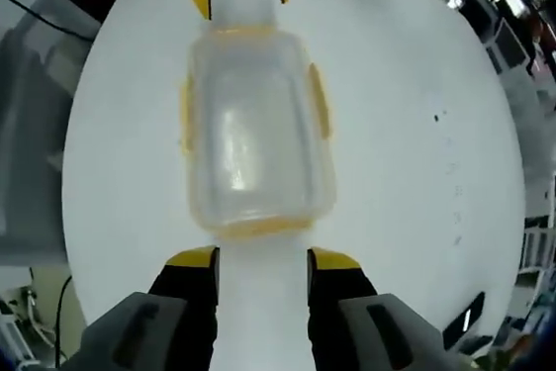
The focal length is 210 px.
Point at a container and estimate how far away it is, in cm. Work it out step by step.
Pixel: (256, 125)
Edge pixels: (184, 136), (329, 125)
Apparent size = √((329 - 184)² + (136 - 125)²) = 145 px
Real size ≈ 16.5 cm
Distance = focal length · real size / apparent size = 210 · 16.5 / 145 = 23.9 cm
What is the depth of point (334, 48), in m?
0.26
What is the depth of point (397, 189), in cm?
22.1
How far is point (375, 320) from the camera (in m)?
0.04
